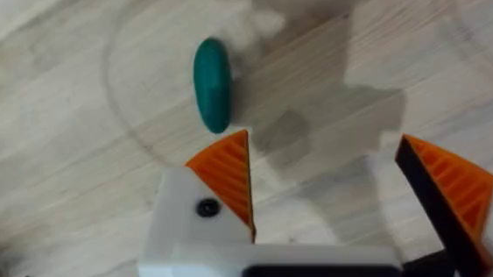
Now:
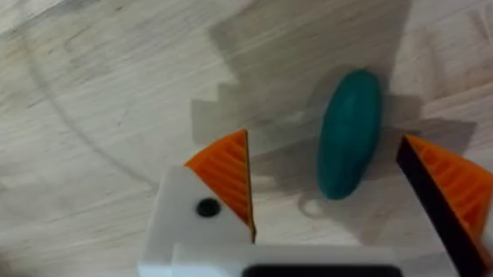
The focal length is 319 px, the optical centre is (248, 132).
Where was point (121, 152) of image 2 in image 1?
[72, 122]
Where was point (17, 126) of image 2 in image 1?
[1, 110]
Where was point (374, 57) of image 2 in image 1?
[218, 33]
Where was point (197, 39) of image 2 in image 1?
[111, 35]
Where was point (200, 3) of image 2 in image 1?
[109, 12]
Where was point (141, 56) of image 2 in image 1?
[78, 50]
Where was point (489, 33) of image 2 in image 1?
[279, 11]
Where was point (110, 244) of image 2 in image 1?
[72, 203]
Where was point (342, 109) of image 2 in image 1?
[197, 63]
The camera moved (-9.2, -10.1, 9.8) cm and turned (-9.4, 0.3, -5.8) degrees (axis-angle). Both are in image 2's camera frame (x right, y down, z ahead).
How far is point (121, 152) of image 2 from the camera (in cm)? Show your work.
In image 1: (72, 122)
Lens distortion: small
With the camera's turn undone = (72, 122) rotated by (9.4, -0.3, 5.8) degrees = (70, 50)
Parallax in y = 50 − 152 = -102 px
Pixels from centre = 50 − 132 = -82 px
Depth = (focal length × move down − pixels from centre × move ahead) ÷ parallax = (319 × (-10.1) − (-82) × 9.8) ÷ (-102) = (-3221.9 − (-803.6)) ÷ (-102) = -2418.3 ÷ (-102) = 23.7 cm
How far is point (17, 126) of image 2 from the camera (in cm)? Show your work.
In image 1: (1, 110)
Lens distortion: small
With the camera's turn undone = (1, 110) rotated by (9.4, -0.3, 5.8) degrees = (-3, 30)
Parallax in y = 30 − 126 = -96 px
Pixels from centre = 30 − 132 = -102 px
Depth = (focal length × move down − pixels from centre × move ahead) ÷ parallax = (319 × (-10.1) − (-102) × 9.8) ÷ (-96) = (-3221.9 − (-999.6)) ÷ (-96) = -2222.3 ÷ (-96) = 23.1 cm
